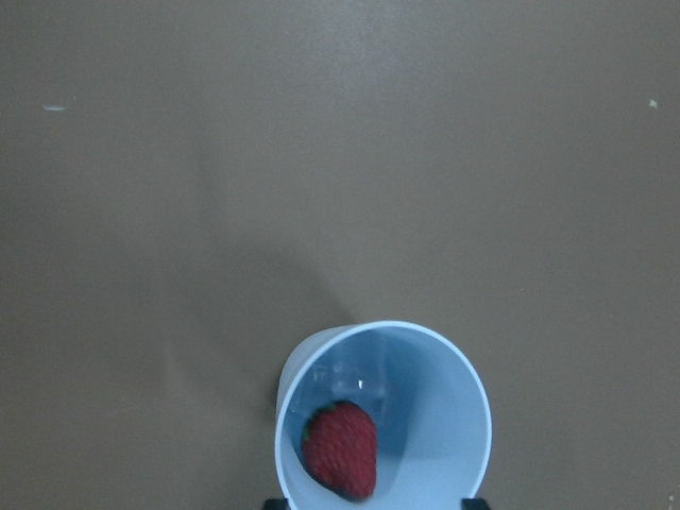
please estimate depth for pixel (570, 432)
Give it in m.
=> ~0.277 m
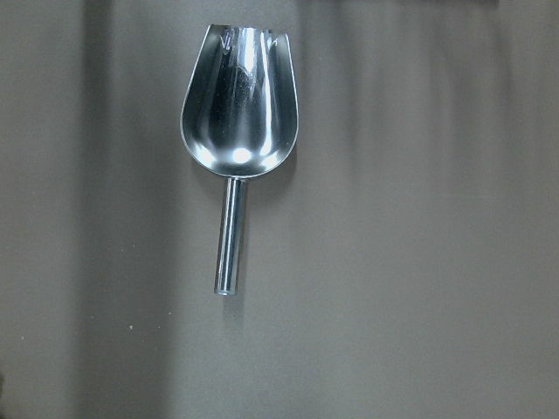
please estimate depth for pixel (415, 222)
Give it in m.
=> ~0.385 m
